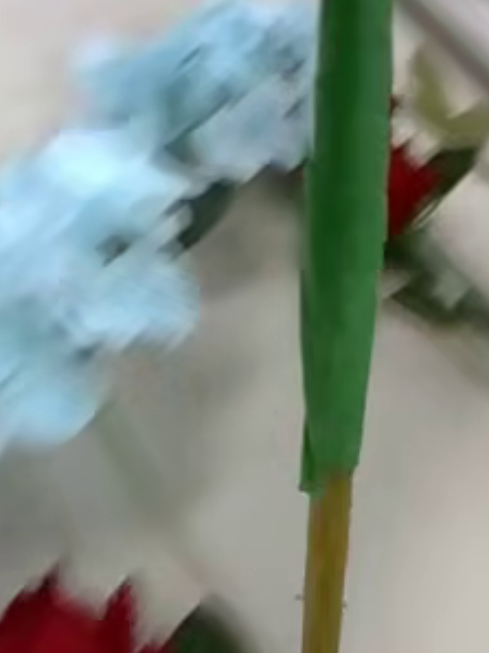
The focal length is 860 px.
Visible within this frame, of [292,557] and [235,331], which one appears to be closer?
[292,557]

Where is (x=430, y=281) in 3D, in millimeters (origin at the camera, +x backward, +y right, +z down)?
(-581, 126, -30)

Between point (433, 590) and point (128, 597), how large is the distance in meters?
0.19

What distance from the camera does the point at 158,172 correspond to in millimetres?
334

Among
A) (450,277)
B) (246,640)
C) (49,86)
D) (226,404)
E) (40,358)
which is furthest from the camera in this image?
(450,277)

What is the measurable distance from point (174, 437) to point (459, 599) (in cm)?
17.4

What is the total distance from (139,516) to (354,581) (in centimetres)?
11.4

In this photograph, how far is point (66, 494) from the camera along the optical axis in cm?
36.9

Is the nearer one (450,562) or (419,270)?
(450,562)

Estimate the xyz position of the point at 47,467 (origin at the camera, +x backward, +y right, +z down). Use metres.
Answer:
(-0.372, -0.085, 0.062)

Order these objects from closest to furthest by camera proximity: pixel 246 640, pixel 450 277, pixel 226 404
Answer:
pixel 246 640
pixel 226 404
pixel 450 277

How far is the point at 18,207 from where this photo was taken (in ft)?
1.02

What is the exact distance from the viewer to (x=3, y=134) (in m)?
0.48

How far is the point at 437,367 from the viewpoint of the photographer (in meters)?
0.54

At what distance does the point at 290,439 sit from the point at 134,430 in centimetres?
8.7

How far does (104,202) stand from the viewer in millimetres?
310

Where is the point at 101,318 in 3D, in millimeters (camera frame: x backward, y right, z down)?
(-282, -45, -2)

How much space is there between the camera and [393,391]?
50.6 cm

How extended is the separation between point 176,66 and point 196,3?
21.2cm

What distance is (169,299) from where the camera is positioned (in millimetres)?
305

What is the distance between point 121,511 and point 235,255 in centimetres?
18.7

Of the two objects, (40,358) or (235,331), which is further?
(235,331)

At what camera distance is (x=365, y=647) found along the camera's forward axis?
1.288ft
